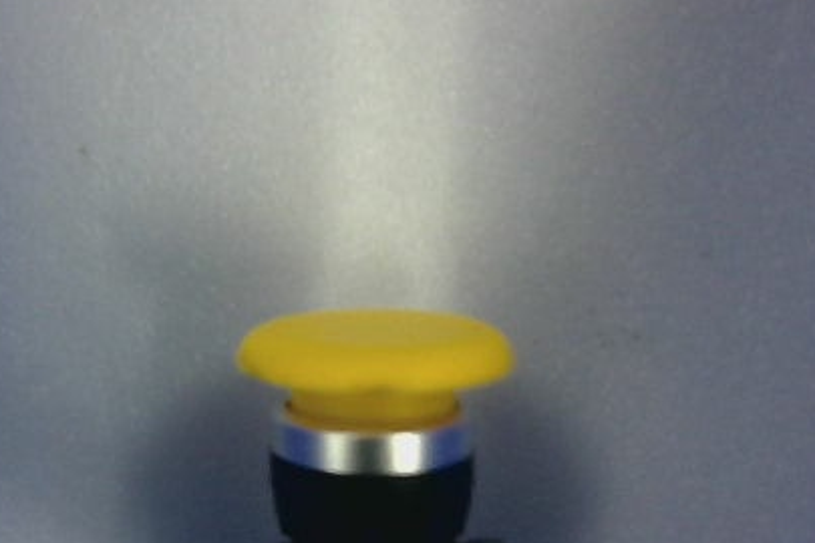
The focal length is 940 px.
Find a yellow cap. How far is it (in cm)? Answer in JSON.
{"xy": [357, 367], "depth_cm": 13.8}
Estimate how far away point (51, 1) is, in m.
0.16
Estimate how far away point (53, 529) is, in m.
0.18
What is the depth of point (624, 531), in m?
0.17
